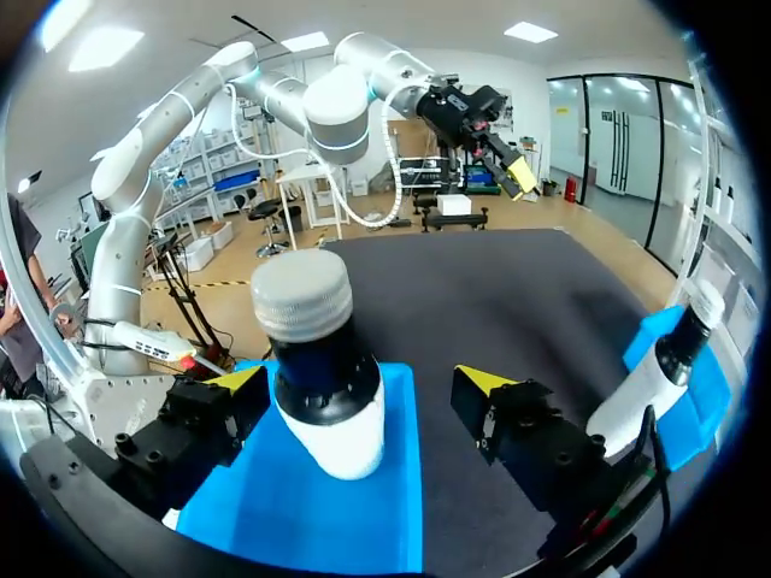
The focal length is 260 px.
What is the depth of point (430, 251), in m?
0.53
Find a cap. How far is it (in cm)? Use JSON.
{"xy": [301, 289], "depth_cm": 8.6}
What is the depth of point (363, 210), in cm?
322.4
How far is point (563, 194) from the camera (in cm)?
353.0
